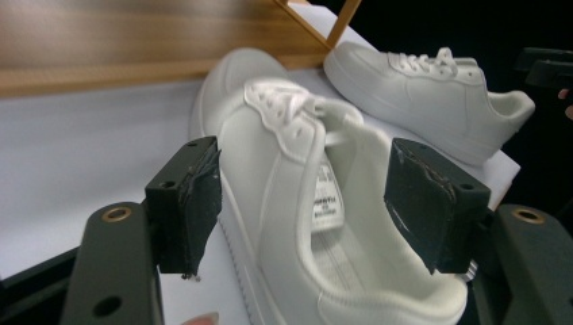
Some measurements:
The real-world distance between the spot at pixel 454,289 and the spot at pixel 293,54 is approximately 37.5 centimeters.
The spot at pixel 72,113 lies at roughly 22.4 centimeters from the camera.
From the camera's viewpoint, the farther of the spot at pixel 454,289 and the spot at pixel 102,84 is the spot at pixel 102,84.
